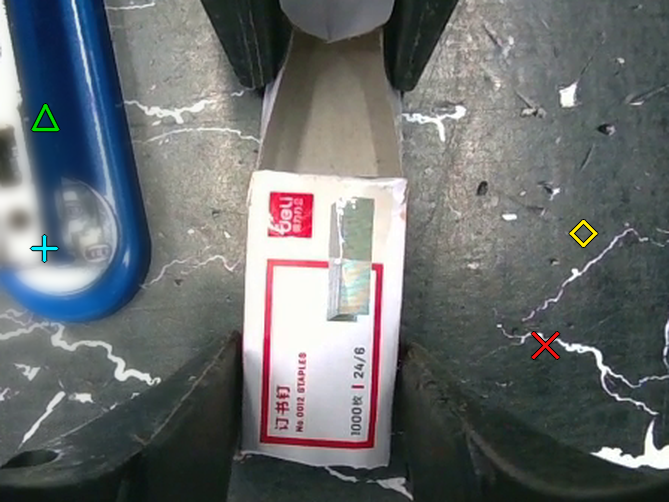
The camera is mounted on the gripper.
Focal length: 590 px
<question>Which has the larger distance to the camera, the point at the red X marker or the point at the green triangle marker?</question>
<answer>The point at the red X marker.</answer>
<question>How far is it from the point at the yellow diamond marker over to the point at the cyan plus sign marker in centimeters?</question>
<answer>12.9 cm.</answer>
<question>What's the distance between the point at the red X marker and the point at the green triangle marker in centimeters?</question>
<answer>13.3 cm.</answer>
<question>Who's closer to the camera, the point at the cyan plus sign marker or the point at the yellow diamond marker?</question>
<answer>The point at the cyan plus sign marker.</answer>
